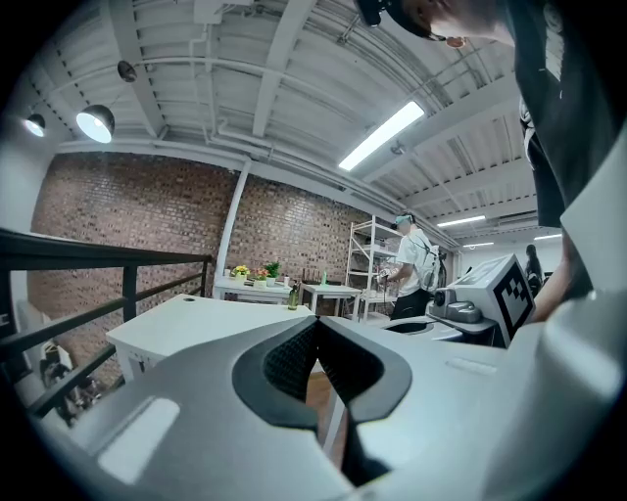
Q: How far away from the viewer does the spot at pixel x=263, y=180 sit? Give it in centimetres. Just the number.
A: 209
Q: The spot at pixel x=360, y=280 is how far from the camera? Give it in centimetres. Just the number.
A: 266
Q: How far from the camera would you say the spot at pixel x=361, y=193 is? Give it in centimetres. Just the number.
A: 253
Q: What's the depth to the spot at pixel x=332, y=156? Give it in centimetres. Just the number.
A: 221
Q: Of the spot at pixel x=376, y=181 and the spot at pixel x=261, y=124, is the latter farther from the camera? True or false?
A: False
